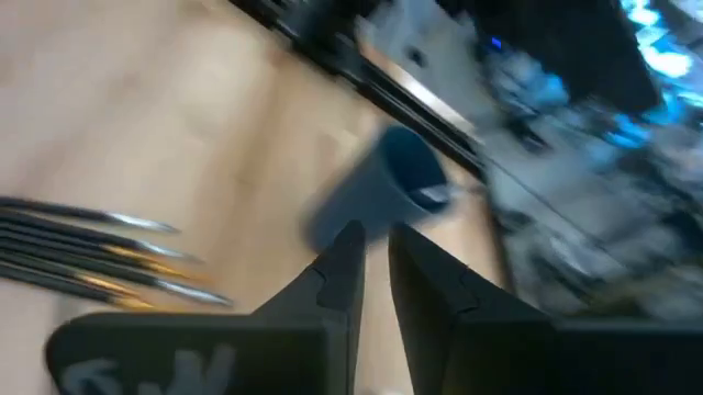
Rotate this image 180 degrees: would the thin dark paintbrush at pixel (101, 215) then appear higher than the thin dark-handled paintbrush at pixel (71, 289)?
No.
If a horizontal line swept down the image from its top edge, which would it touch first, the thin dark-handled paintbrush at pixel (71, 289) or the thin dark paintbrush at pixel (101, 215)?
The thin dark paintbrush.
